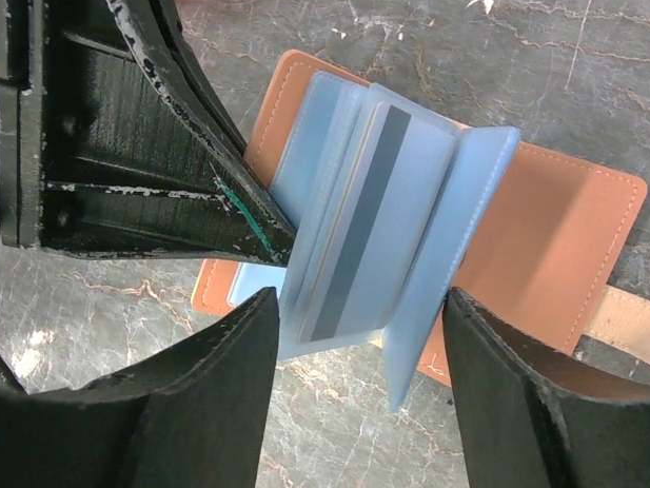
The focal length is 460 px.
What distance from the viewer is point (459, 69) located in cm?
20.4

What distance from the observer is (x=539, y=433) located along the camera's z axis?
0.07 m

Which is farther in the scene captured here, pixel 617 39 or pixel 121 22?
pixel 617 39

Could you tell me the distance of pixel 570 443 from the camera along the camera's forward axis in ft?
0.18

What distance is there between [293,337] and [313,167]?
58 millimetres

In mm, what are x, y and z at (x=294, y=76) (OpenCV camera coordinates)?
(-9, -54, 147)

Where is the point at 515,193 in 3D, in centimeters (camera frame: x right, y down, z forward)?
(7.3, -1.9, 16.9)

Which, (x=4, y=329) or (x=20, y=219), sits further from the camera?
(x=4, y=329)

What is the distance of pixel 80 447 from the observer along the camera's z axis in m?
0.05

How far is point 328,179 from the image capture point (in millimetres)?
144

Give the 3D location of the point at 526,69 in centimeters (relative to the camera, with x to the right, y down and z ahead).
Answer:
(8.8, -7.6, 19.1)

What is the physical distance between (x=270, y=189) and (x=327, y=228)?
0.03 metres

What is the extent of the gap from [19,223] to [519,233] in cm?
16.1

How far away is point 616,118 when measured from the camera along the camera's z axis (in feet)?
0.57

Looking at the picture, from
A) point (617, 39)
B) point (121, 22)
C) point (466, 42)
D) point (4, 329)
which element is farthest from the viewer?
point (4, 329)

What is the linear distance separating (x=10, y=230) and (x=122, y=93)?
48 mm

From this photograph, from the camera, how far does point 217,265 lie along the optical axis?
0.589 feet

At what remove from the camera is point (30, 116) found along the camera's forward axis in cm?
11.5

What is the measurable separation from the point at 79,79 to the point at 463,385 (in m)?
0.13

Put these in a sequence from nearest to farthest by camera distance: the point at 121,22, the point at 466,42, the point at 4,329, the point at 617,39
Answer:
the point at 121,22
the point at 617,39
the point at 466,42
the point at 4,329

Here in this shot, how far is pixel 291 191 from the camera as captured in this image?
0.15 meters

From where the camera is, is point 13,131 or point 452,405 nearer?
point 13,131

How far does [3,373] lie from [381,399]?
0.857 feet
